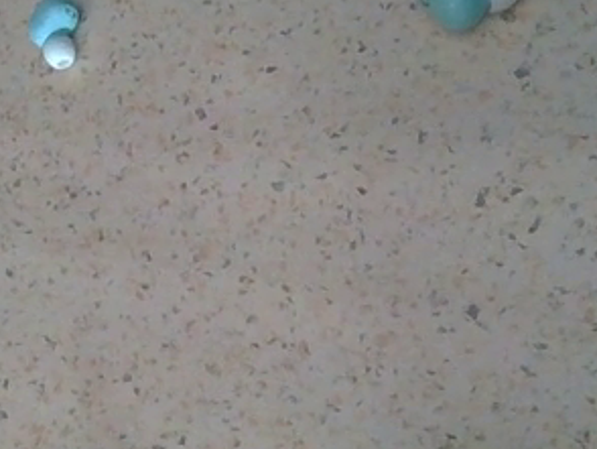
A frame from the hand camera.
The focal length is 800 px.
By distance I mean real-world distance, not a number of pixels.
What is the Euclidean distance between the spot at (x=70, y=145) and the spot at (x=526, y=74)? Roughly is fine. 16 cm
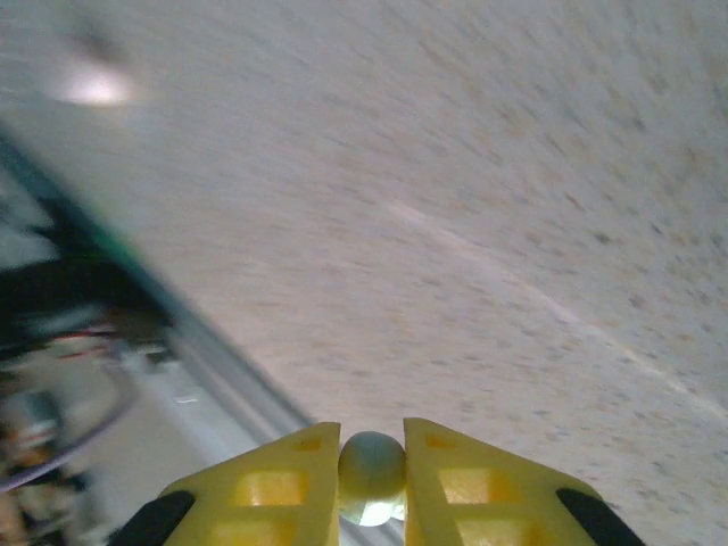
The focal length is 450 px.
What is the Euclidean distance between the spot at (x=562, y=408) and the spot at (x=328, y=396)? Roughly is fine. 13 cm
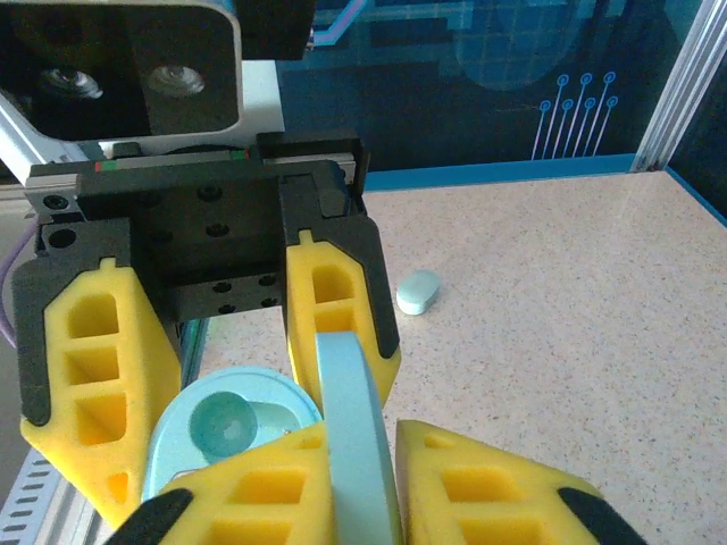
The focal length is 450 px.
What is the Euclidean distance between the spot at (x=436, y=375) and the spot at (x=351, y=122)? Roughly is fine. 43 cm
